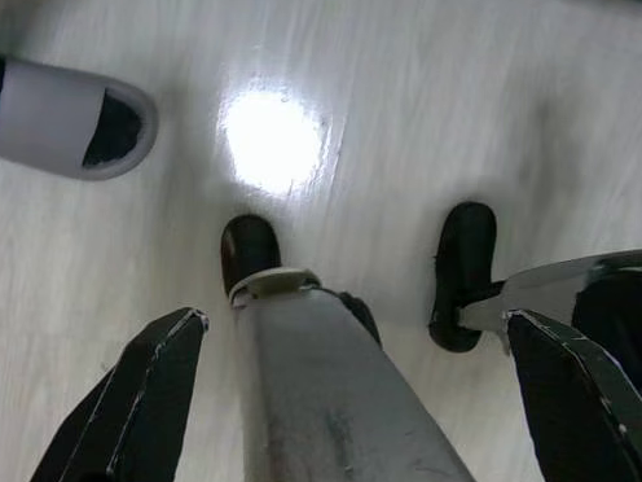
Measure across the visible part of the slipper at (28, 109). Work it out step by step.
True size ≈ 9.9 cm
Opposite edges: (17, 161), (38, 65)
Size in pixels = √((38 - 17)² + (161 - 65)²) = 98 px
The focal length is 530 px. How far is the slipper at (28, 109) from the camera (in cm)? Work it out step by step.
Distance = focal length · true size / size in pixels = 530 · 9.9 / 98 = 53.5 cm
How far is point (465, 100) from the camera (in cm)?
62.3
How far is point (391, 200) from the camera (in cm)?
63.7
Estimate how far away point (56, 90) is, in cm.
51.8
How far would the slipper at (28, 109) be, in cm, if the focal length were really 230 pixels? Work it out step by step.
Distance = focal length · true size / size in pixels = 230 · 9.9 / 98 = 23.2 cm
